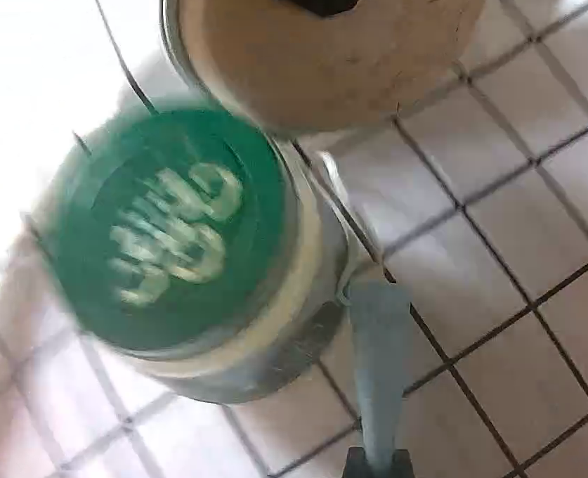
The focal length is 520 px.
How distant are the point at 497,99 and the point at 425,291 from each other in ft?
0.307

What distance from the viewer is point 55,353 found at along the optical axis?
209 millimetres

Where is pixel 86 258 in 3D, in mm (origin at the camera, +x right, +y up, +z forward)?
(-54, -3, 127)

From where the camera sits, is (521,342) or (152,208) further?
(521,342)

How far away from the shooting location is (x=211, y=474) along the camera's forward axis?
0.602 ft

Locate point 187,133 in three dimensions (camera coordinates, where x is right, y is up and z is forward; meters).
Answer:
(-0.028, 0.028, 0.132)

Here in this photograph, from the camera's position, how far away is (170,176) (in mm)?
130

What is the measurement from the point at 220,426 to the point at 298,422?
0.099ft

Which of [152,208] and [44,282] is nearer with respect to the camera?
[152,208]

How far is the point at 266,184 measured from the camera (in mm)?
123

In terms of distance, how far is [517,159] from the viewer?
203 mm

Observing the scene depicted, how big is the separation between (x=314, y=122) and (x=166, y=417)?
12.4 centimetres

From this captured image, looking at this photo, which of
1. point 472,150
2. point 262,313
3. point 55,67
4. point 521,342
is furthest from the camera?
point 55,67

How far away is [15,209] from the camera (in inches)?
9.18

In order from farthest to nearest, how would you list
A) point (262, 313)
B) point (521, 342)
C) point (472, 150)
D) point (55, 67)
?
point (55, 67)
point (472, 150)
point (521, 342)
point (262, 313)

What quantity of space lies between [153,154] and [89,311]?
0.042m

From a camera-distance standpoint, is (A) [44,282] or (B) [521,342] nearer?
(B) [521,342]

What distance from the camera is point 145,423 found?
19.3 centimetres

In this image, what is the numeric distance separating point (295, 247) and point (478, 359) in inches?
3.86

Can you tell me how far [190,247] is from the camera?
124 mm

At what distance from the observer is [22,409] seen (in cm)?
20.3

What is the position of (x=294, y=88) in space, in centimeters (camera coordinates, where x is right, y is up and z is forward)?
(-0.1, 4.1, 13.7)

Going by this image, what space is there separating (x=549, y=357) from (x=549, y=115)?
0.106m
